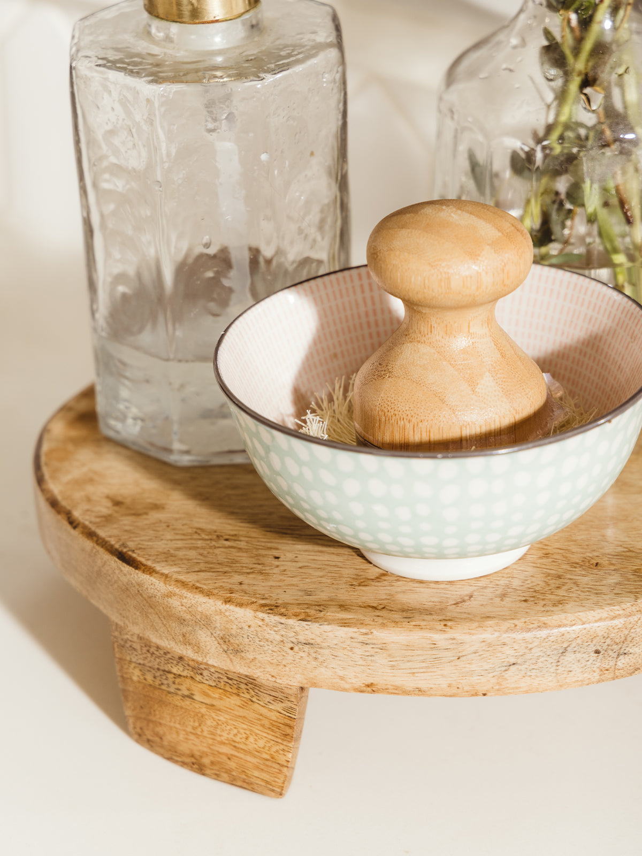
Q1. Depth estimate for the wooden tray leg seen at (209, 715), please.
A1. The wooden tray leg seen at (209, 715) appears at a camera distance of 48.9 centimetres.

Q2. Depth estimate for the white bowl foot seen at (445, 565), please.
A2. The white bowl foot seen at (445, 565) appears at a camera distance of 45.6 centimetres.

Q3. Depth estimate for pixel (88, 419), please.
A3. Pixel (88, 419) appears at a camera distance of 56.9 centimetres.

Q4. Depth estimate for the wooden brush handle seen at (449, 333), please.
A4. The wooden brush handle seen at (449, 333) appears at a camera distance of 44.5 centimetres.

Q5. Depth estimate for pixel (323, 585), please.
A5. Pixel (323, 585) appears at a camera distance of 46.2 centimetres.

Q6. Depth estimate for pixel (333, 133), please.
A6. Pixel (333, 133) appears at a camera distance of 52.1 centimetres.

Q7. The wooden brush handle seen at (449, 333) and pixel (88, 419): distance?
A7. The distance separating the wooden brush handle seen at (449, 333) and pixel (88, 419) is roughly 17.5 centimetres.

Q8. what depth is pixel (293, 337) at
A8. The distance from the camera to pixel (293, 337) is 48.9 centimetres.

